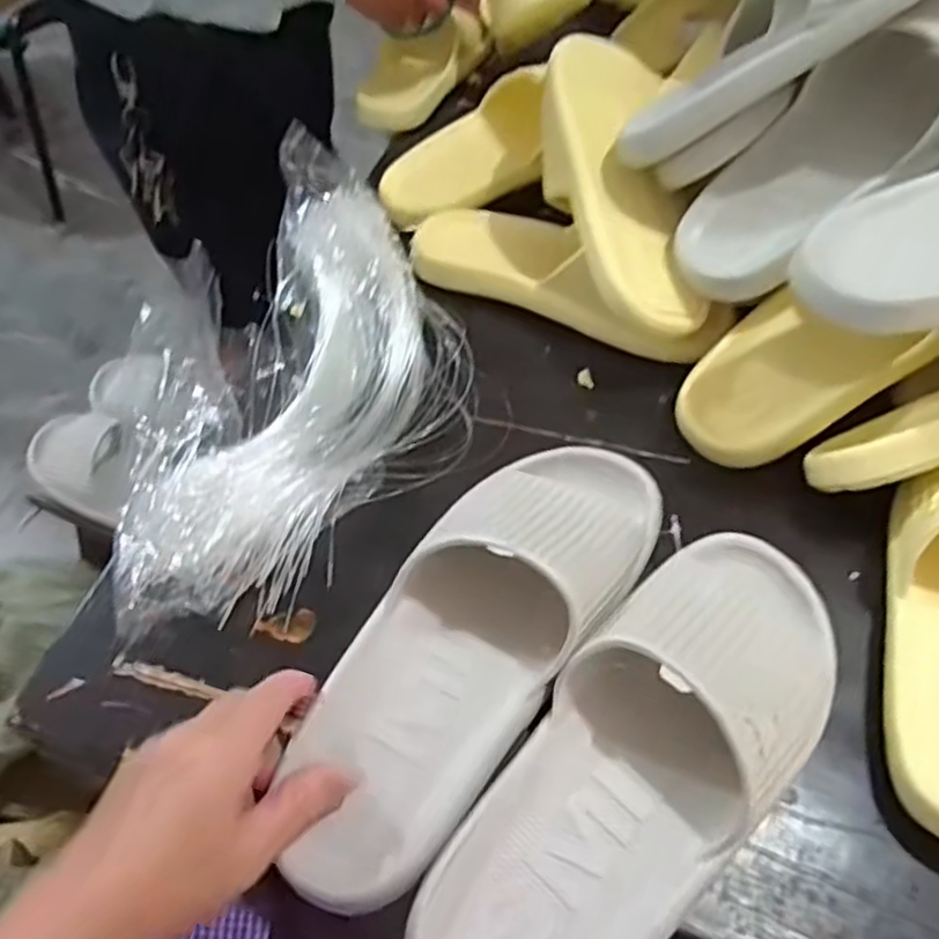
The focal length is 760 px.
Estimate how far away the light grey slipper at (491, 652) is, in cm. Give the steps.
Edges: (609, 452), (291, 888)
Real size across the view: about 26.8 cm
Size in pixels = sqrt((609 - 291)^2 + (888 - 452)^2) = 540 px
Distance = focal length * real size / size in pixels = 760 * 26.8 / 540 = 37.7 cm
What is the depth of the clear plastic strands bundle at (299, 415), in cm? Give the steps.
Edges: (289, 129), (289, 606)
Real size across the view: about 32.7 cm
Size in pixels = 606 - 129 = 477 px
Distance = focal length * real size / size in pixels = 760 * 32.7 / 477 = 52.1 cm
